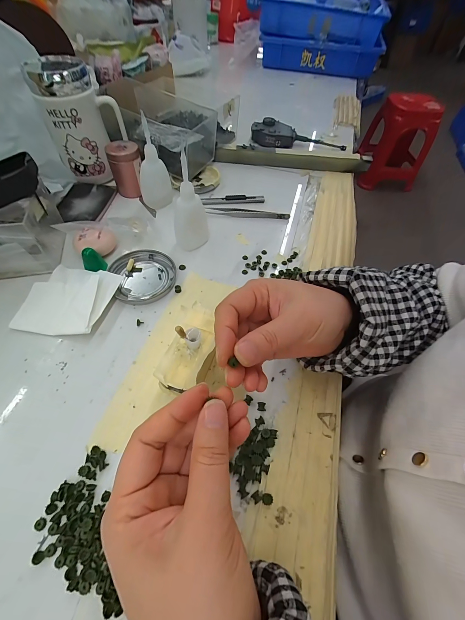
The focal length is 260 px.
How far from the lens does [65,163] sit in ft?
1.277

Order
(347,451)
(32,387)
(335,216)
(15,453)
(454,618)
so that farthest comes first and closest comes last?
(335,216) > (347,451) > (32,387) > (15,453) > (454,618)

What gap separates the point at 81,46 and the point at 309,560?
734 millimetres

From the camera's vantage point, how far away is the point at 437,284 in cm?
29.4

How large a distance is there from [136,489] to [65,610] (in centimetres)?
11.5

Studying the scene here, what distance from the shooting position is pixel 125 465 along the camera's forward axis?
135mm

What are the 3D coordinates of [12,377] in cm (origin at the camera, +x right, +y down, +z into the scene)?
(-20.4, 6.3, 24.1)

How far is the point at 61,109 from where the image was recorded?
0.330m

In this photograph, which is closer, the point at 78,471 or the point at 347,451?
the point at 78,471

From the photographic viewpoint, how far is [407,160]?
2.014 metres

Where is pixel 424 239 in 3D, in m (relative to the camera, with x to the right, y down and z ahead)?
(1.262, -0.461, 1.706)

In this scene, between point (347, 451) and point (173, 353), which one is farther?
point (347, 451)

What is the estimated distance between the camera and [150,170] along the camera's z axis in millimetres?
355

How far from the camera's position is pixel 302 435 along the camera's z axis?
0.223 meters

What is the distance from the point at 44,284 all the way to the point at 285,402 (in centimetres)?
28.7

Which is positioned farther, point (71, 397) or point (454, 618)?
point (71, 397)

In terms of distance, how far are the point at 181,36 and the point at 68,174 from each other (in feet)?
1.967

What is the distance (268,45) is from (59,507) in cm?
115.1

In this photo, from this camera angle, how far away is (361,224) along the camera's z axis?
1.666 m

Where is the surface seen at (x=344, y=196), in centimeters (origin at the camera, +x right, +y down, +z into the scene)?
(18.5, -18.7, 42.8)

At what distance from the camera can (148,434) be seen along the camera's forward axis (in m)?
0.141

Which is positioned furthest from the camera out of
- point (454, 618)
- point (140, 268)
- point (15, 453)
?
point (140, 268)

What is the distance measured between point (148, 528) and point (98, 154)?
0.453 m
